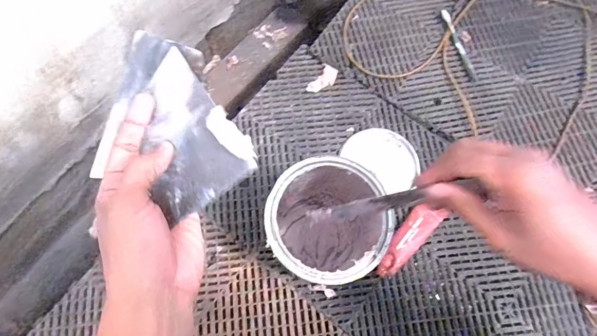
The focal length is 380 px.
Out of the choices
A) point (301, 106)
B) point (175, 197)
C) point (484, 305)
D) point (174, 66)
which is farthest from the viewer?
point (301, 106)

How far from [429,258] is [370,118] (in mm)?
287

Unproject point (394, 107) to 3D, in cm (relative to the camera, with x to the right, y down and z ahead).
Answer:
(19.3, -12.2, 76.0)

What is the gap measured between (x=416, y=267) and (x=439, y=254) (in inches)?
1.90

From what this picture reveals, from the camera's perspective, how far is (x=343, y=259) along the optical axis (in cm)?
66.3

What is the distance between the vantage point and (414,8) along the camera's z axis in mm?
820

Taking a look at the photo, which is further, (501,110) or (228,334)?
(501,110)

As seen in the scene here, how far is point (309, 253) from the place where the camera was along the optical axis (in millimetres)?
669

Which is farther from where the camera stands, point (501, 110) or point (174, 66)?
point (501, 110)

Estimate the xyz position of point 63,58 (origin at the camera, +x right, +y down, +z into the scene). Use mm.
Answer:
(-345, -161, 555)

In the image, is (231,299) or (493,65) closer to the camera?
(231,299)

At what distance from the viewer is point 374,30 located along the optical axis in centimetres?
80.2

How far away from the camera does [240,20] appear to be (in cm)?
89.4

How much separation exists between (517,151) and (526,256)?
77 millimetres

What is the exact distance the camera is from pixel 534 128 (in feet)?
2.477

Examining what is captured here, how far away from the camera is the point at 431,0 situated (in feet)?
2.714

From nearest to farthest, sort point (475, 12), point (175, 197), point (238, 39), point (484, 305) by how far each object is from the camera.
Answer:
point (175, 197) → point (484, 305) → point (475, 12) → point (238, 39)

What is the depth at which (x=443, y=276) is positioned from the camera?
664 millimetres

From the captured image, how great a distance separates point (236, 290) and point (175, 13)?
1.644ft

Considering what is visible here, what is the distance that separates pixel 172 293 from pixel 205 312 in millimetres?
393

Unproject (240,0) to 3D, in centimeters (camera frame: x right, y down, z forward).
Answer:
(-12.7, -36.8, 82.7)

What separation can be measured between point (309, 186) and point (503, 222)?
369mm

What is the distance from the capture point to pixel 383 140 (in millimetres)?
739
